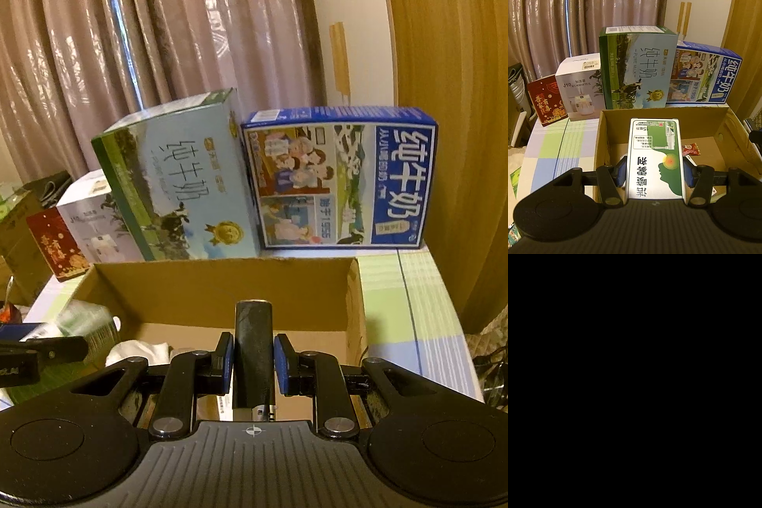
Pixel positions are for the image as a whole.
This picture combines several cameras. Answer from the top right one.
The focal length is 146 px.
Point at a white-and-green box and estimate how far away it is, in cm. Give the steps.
Position in the image: (655, 158)
Edges: (627, 160), (682, 160)
Size in pixels = 682 - 627 = 55 px
Actual size ~ 5.3 cm
Distance = focal length * actual size / size in pixels = 146 * 5.3 / 55 = 14.1 cm
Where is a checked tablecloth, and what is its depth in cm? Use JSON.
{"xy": [562, 141], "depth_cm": 38.8}
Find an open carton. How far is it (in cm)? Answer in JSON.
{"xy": [734, 125], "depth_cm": 34.9}
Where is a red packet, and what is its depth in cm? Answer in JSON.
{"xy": [691, 149], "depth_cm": 40.8}
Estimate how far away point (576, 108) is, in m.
0.413
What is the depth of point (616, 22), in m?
0.951
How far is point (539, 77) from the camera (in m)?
1.039
